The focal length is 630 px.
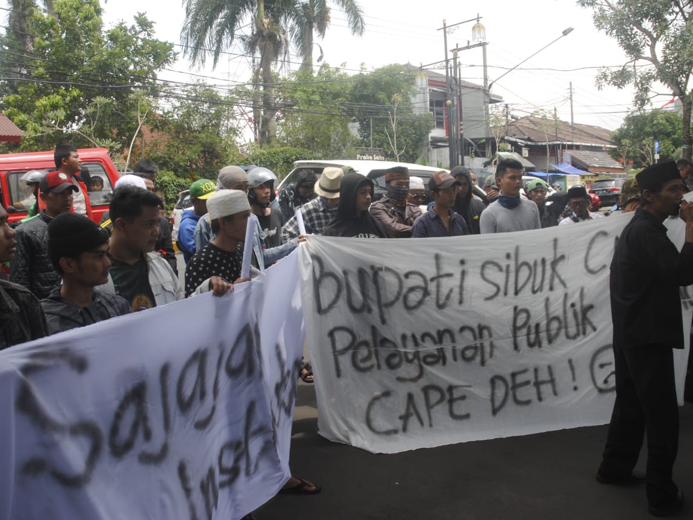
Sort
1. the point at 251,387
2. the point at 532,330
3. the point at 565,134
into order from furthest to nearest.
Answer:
1. the point at 565,134
2. the point at 532,330
3. the point at 251,387

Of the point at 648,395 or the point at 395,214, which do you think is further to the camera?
the point at 395,214

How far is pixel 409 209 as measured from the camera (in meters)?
6.29

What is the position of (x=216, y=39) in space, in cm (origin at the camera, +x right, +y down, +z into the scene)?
(-556, -944, 2698)

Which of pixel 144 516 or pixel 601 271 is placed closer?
pixel 144 516

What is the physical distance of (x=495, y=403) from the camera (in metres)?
4.11

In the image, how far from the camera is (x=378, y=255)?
4.01 metres

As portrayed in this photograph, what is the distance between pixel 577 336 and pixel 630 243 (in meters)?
1.11

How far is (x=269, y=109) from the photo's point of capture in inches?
1132

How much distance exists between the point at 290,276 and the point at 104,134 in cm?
2067

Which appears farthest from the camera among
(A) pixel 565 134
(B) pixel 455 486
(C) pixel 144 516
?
(A) pixel 565 134

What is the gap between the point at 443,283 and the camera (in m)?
4.10

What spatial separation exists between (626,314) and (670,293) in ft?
0.82

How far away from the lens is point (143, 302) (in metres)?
3.16

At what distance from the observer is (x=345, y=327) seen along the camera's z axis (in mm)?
3897

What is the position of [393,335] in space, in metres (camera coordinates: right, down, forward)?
(0.30, 0.48, 3.99)

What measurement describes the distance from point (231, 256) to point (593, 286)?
2507 millimetres

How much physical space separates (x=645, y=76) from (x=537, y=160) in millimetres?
36703

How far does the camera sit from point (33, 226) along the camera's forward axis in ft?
12.7

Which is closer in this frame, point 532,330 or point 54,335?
point 54,335

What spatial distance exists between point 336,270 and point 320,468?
1.21 metres

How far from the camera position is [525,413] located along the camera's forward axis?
416 centimetres

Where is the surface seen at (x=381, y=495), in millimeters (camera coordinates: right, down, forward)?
(191, 1301, 3484)
